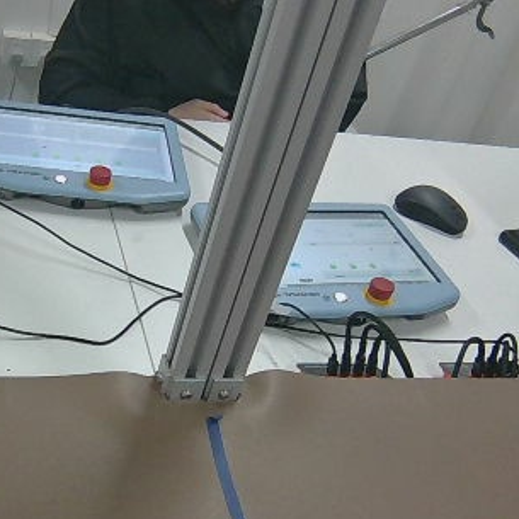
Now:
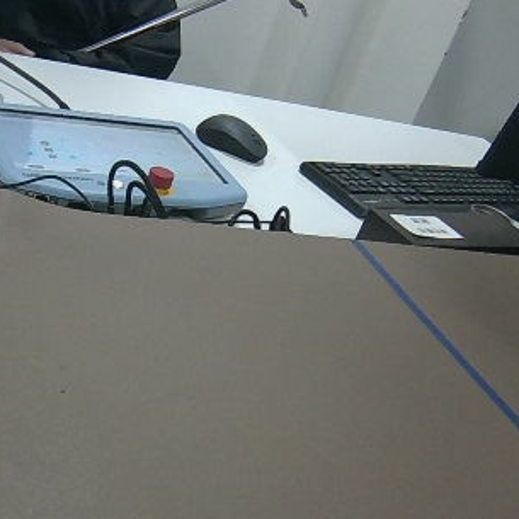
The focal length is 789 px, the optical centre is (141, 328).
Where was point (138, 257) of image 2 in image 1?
[399, 432]
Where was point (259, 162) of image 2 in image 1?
[460, 234]
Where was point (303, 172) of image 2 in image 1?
[505, 244]
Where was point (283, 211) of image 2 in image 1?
[508, 338]
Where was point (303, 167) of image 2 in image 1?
[504, 237]
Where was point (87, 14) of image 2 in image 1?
hidden
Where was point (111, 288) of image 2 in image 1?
[384, 475]
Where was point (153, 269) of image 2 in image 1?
[414, 446]
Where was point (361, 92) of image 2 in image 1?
out of view
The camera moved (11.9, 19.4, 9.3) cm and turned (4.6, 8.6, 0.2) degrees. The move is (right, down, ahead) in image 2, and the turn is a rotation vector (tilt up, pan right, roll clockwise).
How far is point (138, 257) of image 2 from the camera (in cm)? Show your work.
Match in image 1: (399, 432)
Lens distortion: small
Corrected for the turn = (399, 432) rotated by (-4.6, -8.6, -0.2) degrees = (276, 492)
Shift in y = 492 - 257 = 235 px
Pixels from centre = 492 - 328 = 164 px
Depth = (focal length · move down - pixels from centre · move ahead) / shift = (789 · 19.4 - 164 · 9.3) / 235 = (15306.6 - 1525.2) / 235 = 13781.4 / 235 = 58.6 cm
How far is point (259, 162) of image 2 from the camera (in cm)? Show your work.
Match in image 1: (460, 234)
Lens distortion: small
Corrected for the turn = (460, 234) rotated by (-4.6, -8.6, -0.2) degrees = (327, 300)
Shift in y = 300 - 162 = 138 px
Pixels from centre = 300 - 328 = -28 px
Depth = (focal length · move down - pixels from centre · move ahead) / shift = (789 · 19.4 - (-28) · 9.3) / 138 = (15306.6 - (-260.4)) / 138 = 15567 / 138 = 112.8 cm
